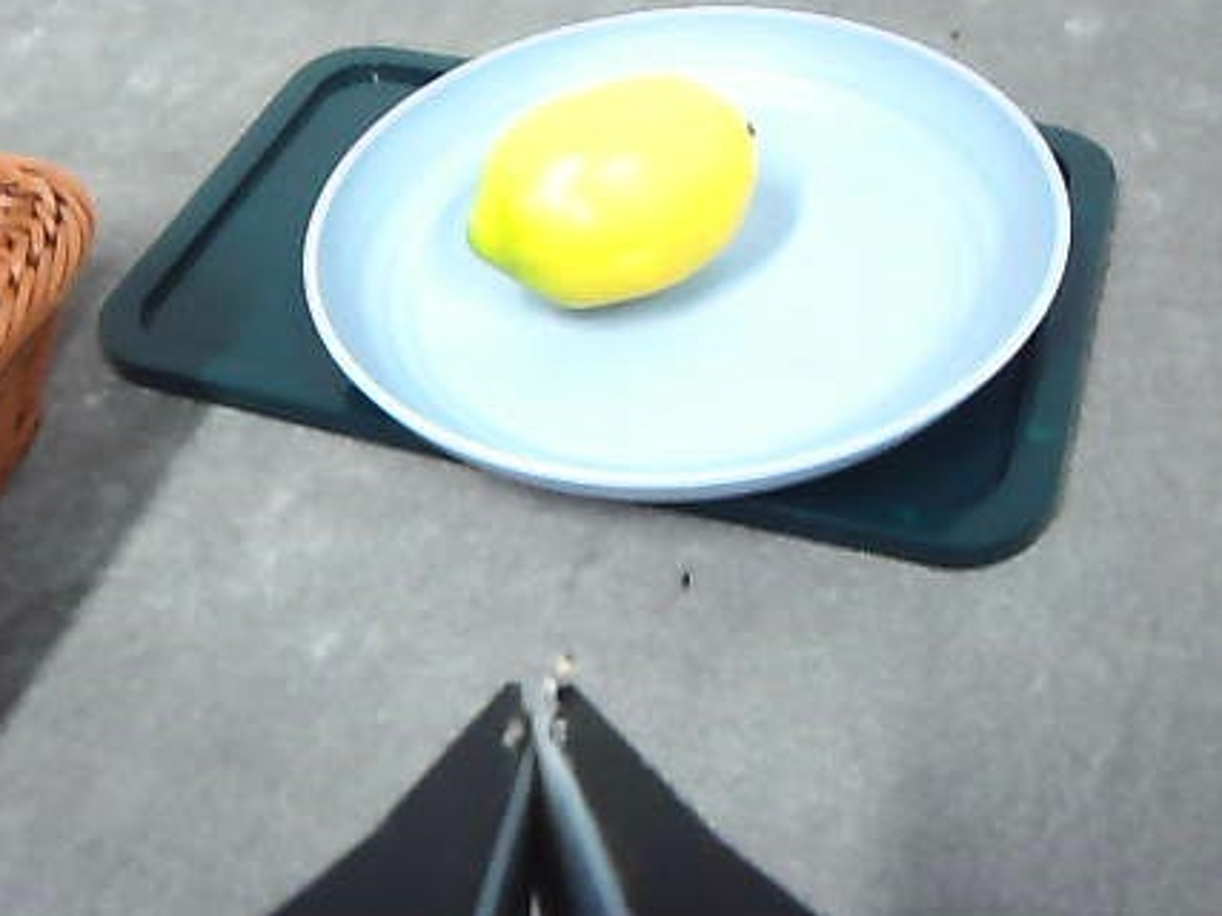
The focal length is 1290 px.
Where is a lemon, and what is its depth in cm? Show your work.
Position in the image: (619, 184)
Endpoints: (467, 236), (752, 150)
Apparent size = √((752 - 467)² + (236 - 150)²) = 298 px
True size ≈ 7.5 cm
Depth = focal length × true size / apparent size = 1290 × 7.5 / 298 = 32.5 cm
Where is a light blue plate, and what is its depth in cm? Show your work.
Position in the image: (888, 273)
Endpoints: (304, 254), (1066, 254)
Apparent size = 1066 - 304 = 762 px
True size ≈ 19.0 cm
Depth = focal length × true size / apparent size = 1290 × 19.0 / 762 = 32.2 cm
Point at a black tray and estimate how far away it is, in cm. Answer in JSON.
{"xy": [207, 322], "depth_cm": 36.9}
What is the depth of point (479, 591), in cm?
30.5
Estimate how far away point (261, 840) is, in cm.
27.0
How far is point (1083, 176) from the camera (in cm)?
36.7
